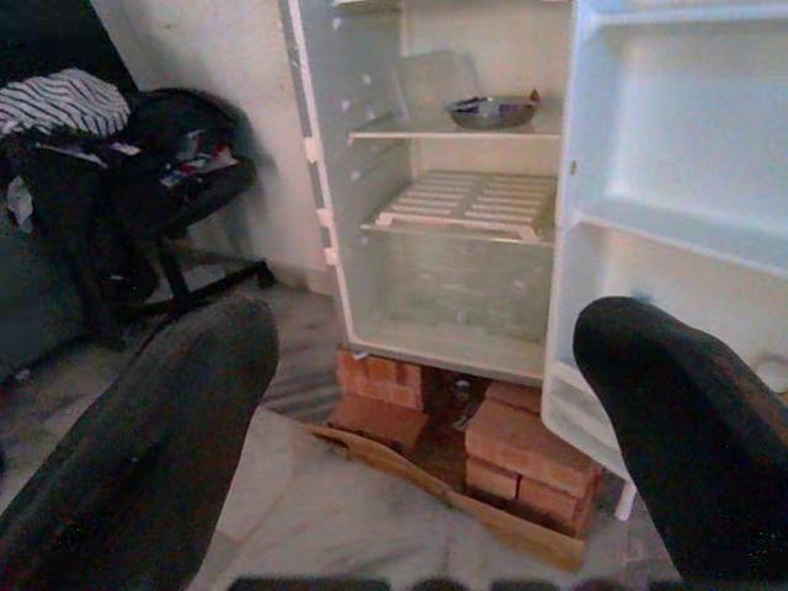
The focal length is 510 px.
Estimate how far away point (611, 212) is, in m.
0.548
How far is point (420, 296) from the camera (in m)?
1.020
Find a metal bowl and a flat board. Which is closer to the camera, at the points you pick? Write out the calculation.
Metal bowl: at (493, 113), depth ≈ 78.3 cm
Flat board: at (420, 474), depth ≈ 95.8 cm
Compare the depths: 78.3 < 95.8
Closer to the camera: metal bowl
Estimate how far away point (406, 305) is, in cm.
104.7
